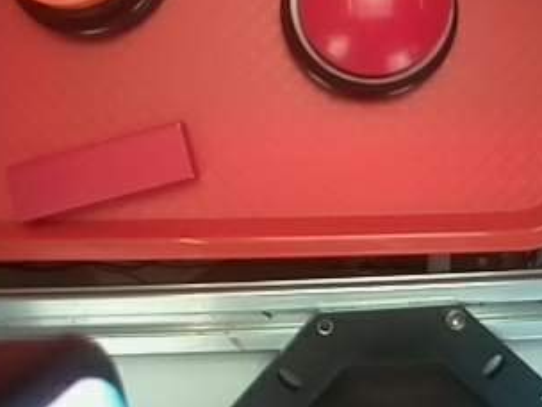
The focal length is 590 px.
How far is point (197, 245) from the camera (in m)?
0.280
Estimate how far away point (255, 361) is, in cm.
28.2
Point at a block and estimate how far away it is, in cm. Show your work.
Pixel: (98, 172)
Opposite edges: (11, 196), (189, 150)
Apparent span = √((189 − 11)² + (196 − 150)²) = 184 px
Physical span ≈ 9.0 cm
Depth = focal length × physical span ÷ apparent span = 590 × 9.0 ÷ 184 = 28.9 cm
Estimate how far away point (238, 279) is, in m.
0.288
